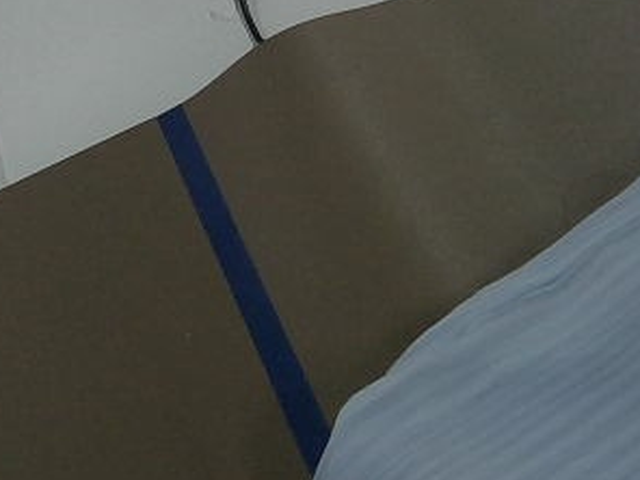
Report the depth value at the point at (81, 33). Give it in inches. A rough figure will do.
20
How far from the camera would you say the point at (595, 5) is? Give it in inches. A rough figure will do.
13
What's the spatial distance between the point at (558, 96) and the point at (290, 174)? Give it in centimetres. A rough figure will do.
9
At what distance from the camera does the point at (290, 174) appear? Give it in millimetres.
331
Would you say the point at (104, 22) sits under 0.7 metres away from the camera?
Yes.
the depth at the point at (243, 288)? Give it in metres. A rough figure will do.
0.32
